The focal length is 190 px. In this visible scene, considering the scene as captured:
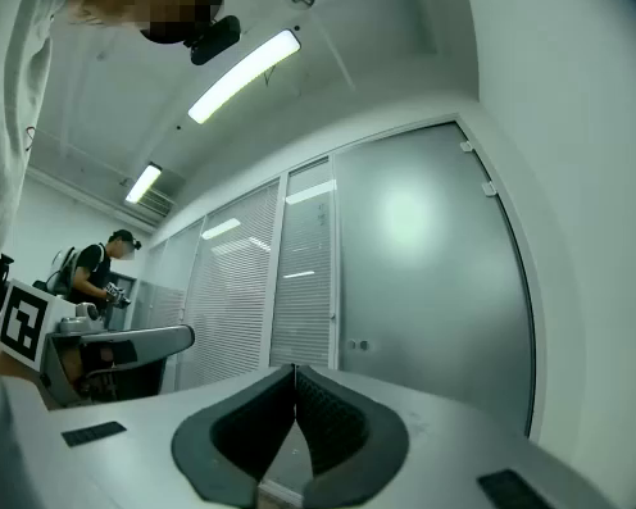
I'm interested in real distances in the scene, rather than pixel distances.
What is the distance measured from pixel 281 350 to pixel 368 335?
0.499m

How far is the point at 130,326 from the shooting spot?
252.2 cm

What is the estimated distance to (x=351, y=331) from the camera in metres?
0.880

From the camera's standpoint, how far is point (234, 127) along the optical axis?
7.690 feet

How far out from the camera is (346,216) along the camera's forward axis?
3.673 ft

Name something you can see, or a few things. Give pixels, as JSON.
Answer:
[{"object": "person", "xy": [98, 269]}]

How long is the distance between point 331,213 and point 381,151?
52.6cm

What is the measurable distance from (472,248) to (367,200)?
589 mm

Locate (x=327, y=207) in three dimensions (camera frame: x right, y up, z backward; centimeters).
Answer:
(6.3, 30.0, -121.8)

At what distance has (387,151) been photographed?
3.752ft

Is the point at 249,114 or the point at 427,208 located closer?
the point at 427,208

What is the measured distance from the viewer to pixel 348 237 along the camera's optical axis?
1.066 metres

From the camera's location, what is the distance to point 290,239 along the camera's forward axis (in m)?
1.268

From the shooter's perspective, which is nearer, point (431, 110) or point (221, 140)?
point (431, 110)

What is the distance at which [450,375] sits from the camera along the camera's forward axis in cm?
62.3

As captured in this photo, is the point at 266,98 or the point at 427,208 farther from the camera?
the point at 266,98

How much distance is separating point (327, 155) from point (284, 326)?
1.229 metres

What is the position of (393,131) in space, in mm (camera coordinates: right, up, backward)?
(516, 820, -1167)
